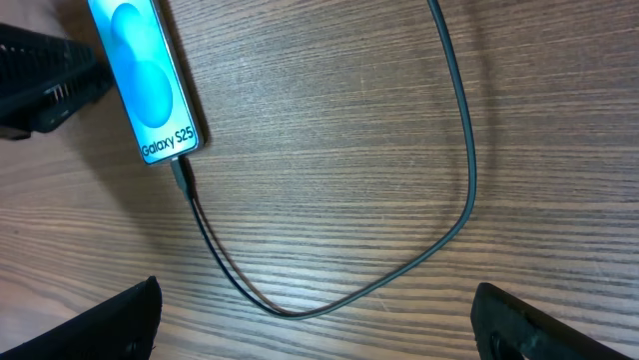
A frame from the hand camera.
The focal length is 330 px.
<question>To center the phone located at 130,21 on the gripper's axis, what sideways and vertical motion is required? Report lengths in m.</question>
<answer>0.141 m left, 0.079 m up</answer>
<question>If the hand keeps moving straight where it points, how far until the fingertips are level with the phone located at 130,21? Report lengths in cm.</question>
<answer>approx. 19.5 cm</answer>
